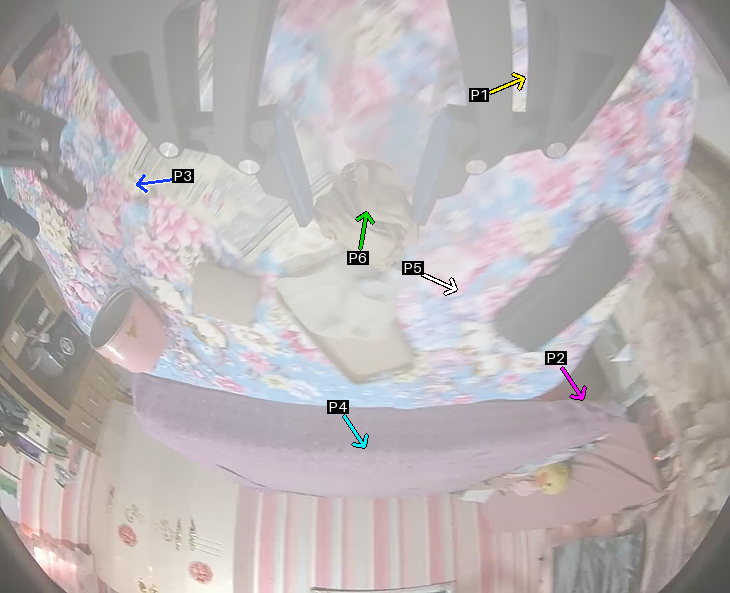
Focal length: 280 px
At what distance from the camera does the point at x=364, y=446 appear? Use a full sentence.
In this image, the depth of the point at x=364, y=446 is roughly 75.6 centimetres.
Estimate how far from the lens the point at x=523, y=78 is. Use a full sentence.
The depth of the point at x=523, y=78 is 10.4 centimetres.
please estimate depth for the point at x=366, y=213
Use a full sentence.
The distance from the camera to the point at x=366, y=213 is 12.0 centimetres.
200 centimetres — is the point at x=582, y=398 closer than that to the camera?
yep
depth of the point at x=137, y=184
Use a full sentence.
The distance from the camera to the point at x=137, y=184 is 14.4 centimetres.
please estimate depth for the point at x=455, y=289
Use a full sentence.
The range from the camera to the point at x=455, y=289 is 21.6 centimetres.
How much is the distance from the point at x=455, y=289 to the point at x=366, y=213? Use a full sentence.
As the crow flies, the point at x=455, y=289 to the point at x=366, y=213 is 12.3 centimetres.
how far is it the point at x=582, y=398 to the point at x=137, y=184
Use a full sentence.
A straight line from the point at x=582, y=398 to the point at x=137, y=184 would be 141.1 centimetres long.
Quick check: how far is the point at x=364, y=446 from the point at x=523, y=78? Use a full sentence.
The direct distance between the point at x=364, y=446 and the point at x=523, y=78 works out to 87.7 centimetres.
